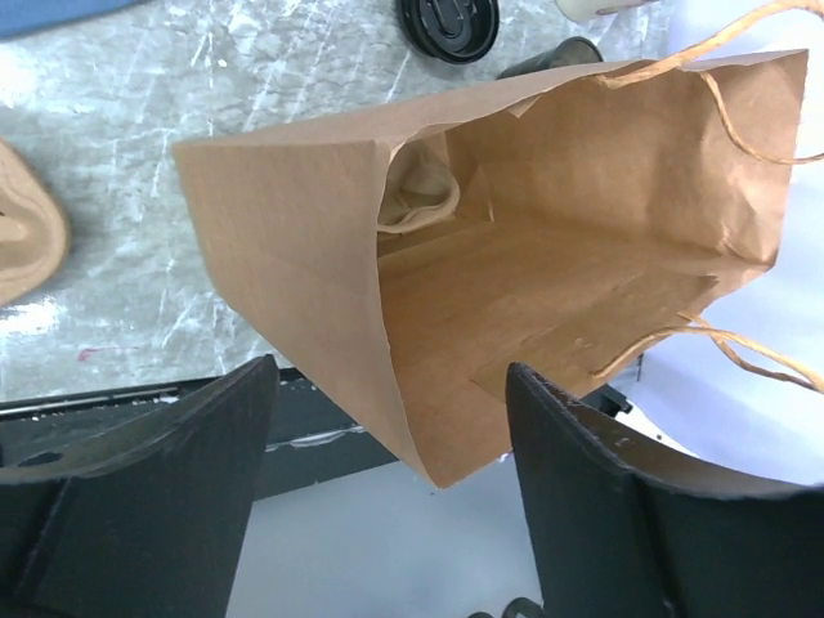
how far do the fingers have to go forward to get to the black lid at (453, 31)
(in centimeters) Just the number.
41.5
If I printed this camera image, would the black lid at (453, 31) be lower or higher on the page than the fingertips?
higher
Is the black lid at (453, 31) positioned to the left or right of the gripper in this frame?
right
